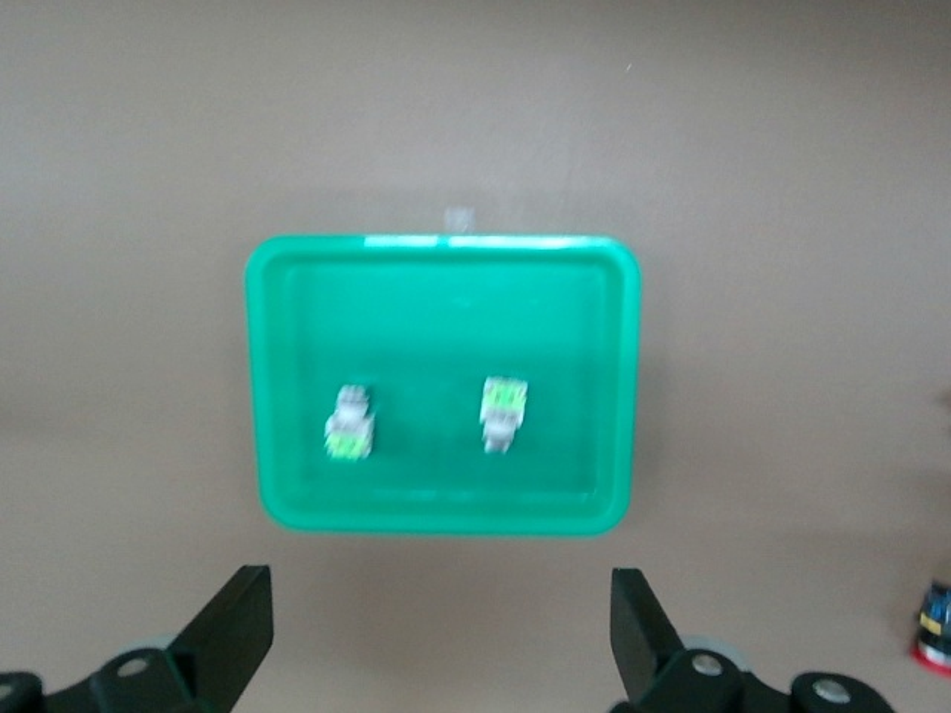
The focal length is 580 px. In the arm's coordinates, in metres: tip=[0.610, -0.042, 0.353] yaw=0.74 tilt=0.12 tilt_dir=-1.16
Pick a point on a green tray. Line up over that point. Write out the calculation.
Green tray: at (410, 318)
Where the gripper would land: (484, 351)
Gap right in the image ≈ -0.065 m
Gap up in the image ≈ 0.031 m
Image right, in the arm's axes = (cos(yaw), sin(yaw)) = (cos(0.74), sin(0.74)) = (0.738, 0.674)
Image up, in the arm's axes = (-sin(yaw), cos(yaw)) = (-0.674, 0.738)
Move = gap right × image right + gap up × image up = -0.065 × (0.738, 0.674) + 0.031 × (-0.674, 0.738) = (-0.069, -0.021) m
Goal = tip + move = (0.610, -0.042) + (-0.069, -0.021) = (0.541, -0.063) m
Distance to move = √((-0.069)² + (-0.021)²) = 0.072 m
Lined up to begin with (within 0.02 m)? 0.072 ≥ 0.02, so no
